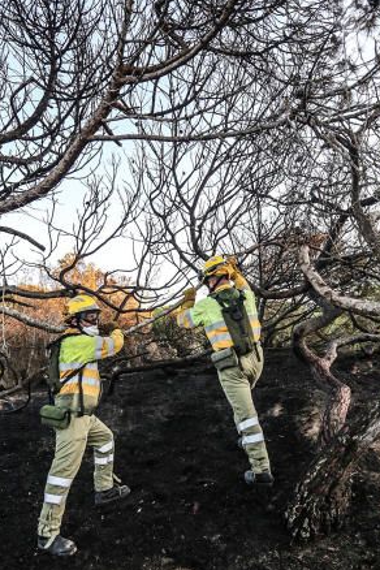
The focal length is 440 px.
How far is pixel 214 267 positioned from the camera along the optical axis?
14.5 feet

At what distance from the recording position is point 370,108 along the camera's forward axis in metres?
3.97

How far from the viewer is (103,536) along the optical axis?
3.42 meters

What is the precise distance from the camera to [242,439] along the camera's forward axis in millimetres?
3979

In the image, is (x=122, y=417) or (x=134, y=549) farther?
(x=122, y=417)

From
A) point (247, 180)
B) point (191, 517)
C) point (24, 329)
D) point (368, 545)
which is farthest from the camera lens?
point (24, 329)

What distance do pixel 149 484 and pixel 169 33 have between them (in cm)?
405

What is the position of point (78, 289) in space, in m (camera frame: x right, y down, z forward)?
(-1.17, 0.07, 4.66)

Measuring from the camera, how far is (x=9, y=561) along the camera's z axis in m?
3.17

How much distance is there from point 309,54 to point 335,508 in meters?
3.97

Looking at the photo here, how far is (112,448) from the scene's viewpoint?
4010 mm

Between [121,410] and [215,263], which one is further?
[121,410]

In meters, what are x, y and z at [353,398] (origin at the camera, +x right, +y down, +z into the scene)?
(2.19, 1.54, 5.63)

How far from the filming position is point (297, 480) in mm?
3944

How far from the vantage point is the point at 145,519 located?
142 inches

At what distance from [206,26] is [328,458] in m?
3.55

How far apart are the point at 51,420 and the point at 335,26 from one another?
401 cm

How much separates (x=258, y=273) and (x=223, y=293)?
2331 millimetres

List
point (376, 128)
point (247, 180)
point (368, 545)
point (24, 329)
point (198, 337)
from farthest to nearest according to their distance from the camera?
1. point (24, 329)
2. point (198, 337)
3. point (247, 180)
4. point (376, 128)
5. point (368, 545)

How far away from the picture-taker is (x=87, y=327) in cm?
382

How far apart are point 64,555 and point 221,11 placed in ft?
14.1

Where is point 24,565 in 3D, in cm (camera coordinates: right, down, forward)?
(-128, 217, 312)
